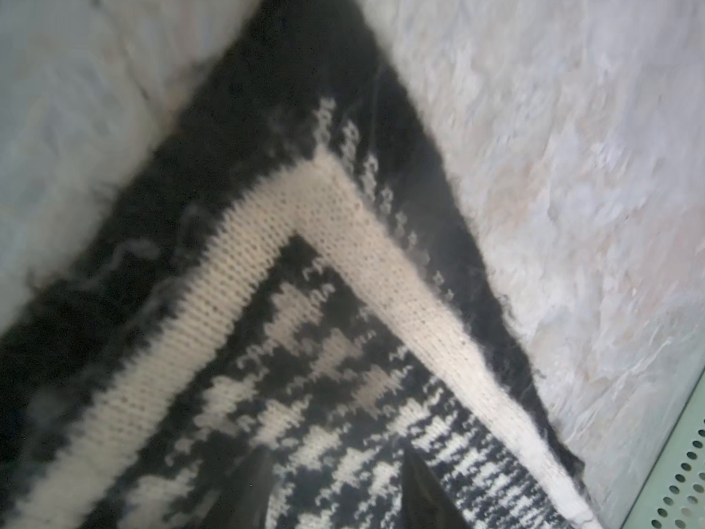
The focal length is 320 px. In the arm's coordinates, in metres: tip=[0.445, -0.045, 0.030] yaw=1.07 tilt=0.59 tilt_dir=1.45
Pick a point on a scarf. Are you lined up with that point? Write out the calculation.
Scarf: pixel (237, 281)
Where the gripper would land: (309, 411)
Offset right in the image ≈ -0.021 m
Offset up in the image ≈ 0.047 m
Image right, in the arm's axes = (cos(yaw), sin(yaw)) = (cos(1.07), sin(1.07)) = (0.480, 0.877)
Image up, in the arm's axes = (-sin(yaw), cos(yaw)) = (-0.877, 0.480)
Move = offset right × image right + offset up × image up = -0.021 × (0.480, 0.877) + 0.047 × (-0.877, 0.480) = (-0.051, 0.004) m
Target = tip + move = (0.445, -0.045) + (-0.051, 0.004) = (0.394, -0.041) m
Length of the move = √((-0.051)² + 0.004²) = 0.051 m
Lined up (within 0.02 m)? 0.051 ≥ 0.02, so no
